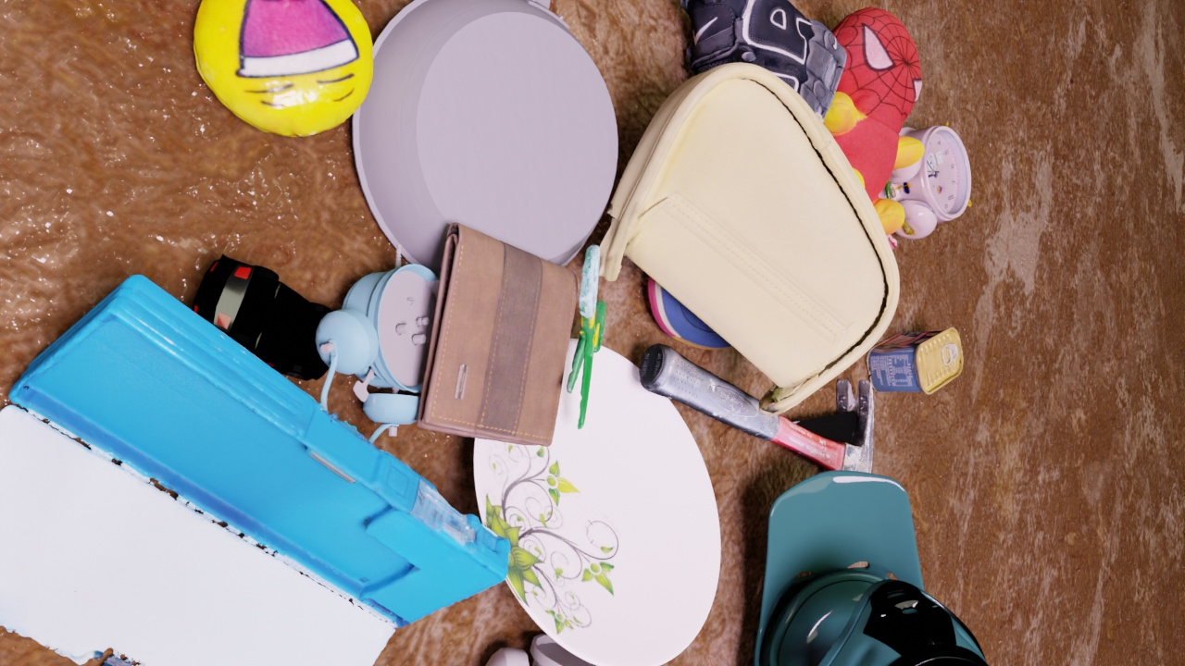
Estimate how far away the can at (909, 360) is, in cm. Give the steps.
Edges: (868, 369), (963, 358)
Actual size: about 10.1 cm
Size in pixels = sqrt((963 - 868)^2 + (369 - 358)^2) = 96 px
Focal length: about 850 px
Depth = focal length * actual size / size in pixels = 850 * 10.1 / 96 = 89.4 cm
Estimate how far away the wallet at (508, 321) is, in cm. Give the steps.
Edges: (508, 244), (478, 438)
Actual size: about 12.0 cm
Size in pixels = sqrt((508 - 478)^2 + (438 - 244)^2) = 196 px
Depth = focal length * actual size / size in pixels = 850 * 12.0 / 196 = 52.0 cm
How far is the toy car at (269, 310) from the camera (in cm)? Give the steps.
Edges: (200, 282), (326, 366)
Actual size: about 8.1 cm
Size in pixels = sqrt((326 - 200)^2 + (366 - 282)^2) = 151 px
Depth = focal length * actual size / size in pixels = 850 * 8.1 / 151 = 45.6 cm
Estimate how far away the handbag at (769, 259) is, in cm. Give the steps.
Edges: (642, 137), (885, 333)
Actual size: about 22.6 cm
Size in pixels = sqrt((885 - 642)^2 + (333 - 137)^2) = 312 px
Depth = focal length * actual size / size in pixels = 850 * 22.6 / 312 = 61.6 cm
